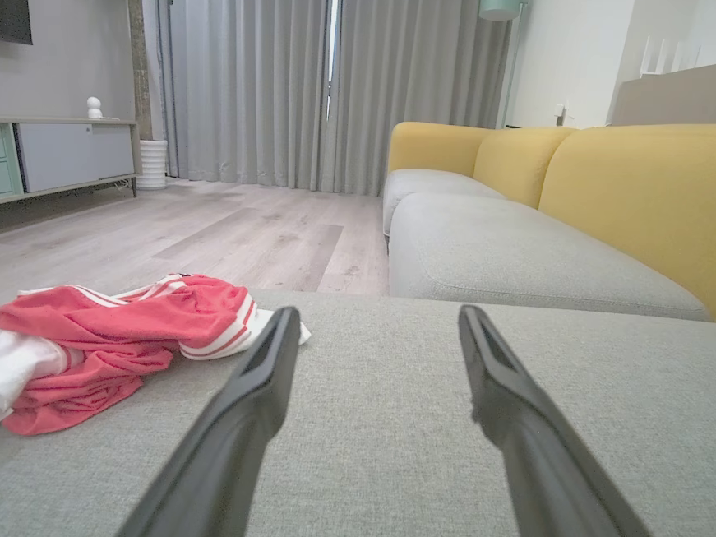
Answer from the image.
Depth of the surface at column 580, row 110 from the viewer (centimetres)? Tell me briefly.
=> Roughly 203 centimeters.
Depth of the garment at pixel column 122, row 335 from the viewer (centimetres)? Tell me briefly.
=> Roughly 30 centimeters.
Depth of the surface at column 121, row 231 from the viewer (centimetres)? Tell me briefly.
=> Roughly 206 centimeters.
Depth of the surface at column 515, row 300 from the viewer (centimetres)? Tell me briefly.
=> Roughly 69 centimeters.
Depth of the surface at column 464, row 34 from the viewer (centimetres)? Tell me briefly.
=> Roughly 342 centimeters.
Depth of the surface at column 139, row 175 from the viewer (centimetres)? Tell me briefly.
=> Roughly 293 centimeters.
